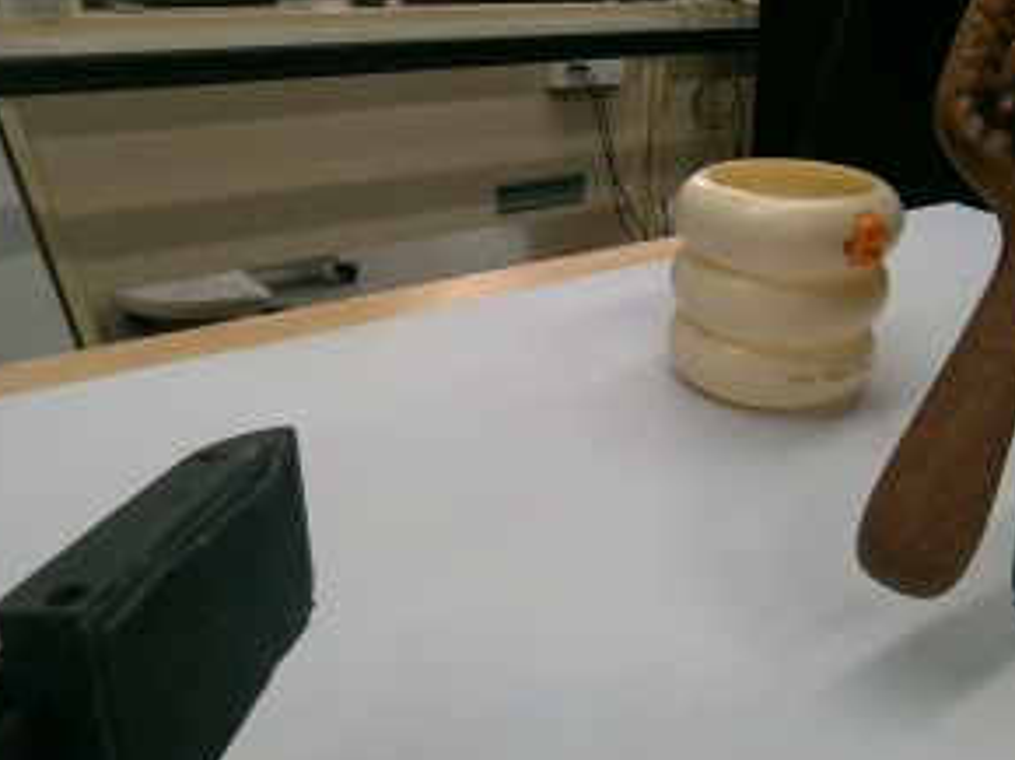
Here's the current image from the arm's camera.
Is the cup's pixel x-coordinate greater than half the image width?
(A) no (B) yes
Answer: (B)
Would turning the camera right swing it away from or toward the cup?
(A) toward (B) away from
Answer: (A)
